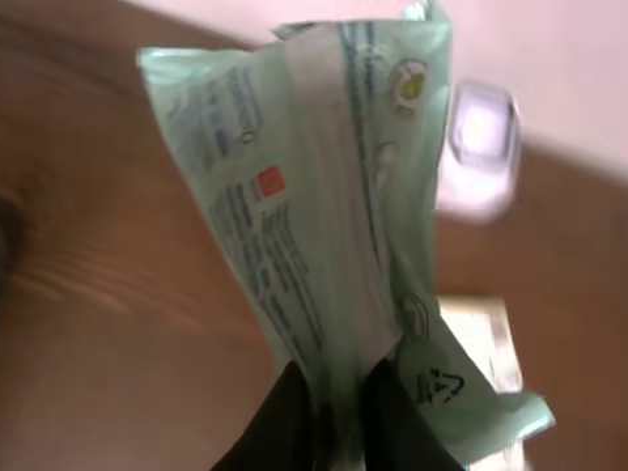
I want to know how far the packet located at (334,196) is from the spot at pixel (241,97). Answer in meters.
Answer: 0.031 meters.
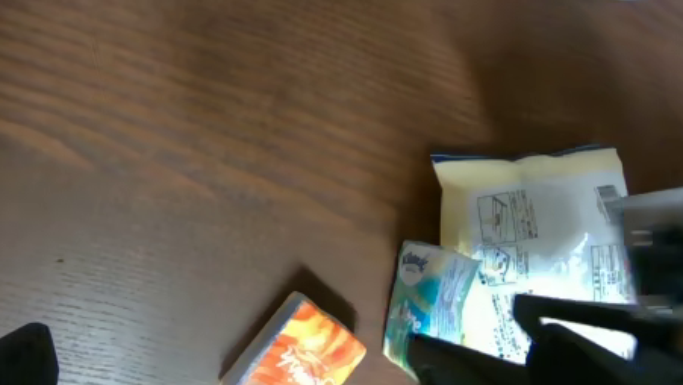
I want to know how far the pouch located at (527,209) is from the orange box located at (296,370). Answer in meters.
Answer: 0.166 meters.
